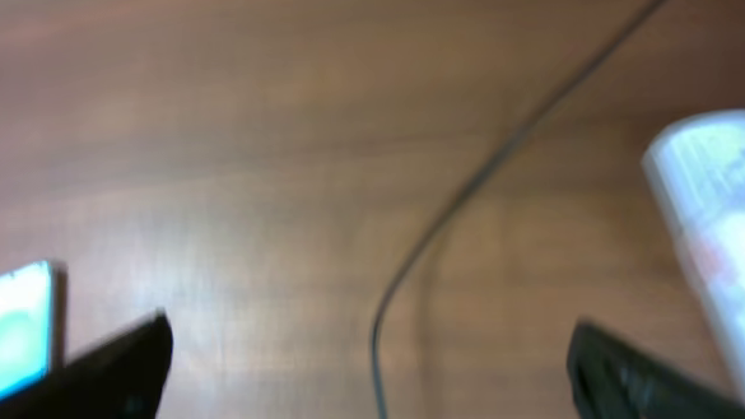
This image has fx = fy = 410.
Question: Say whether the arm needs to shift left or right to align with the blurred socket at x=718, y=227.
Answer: right

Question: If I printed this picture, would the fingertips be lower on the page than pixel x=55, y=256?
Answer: yes

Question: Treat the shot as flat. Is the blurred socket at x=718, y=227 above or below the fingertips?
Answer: above

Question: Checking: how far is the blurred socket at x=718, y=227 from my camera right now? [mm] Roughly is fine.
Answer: 189

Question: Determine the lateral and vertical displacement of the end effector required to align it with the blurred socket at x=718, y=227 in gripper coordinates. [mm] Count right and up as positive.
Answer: 161, -24

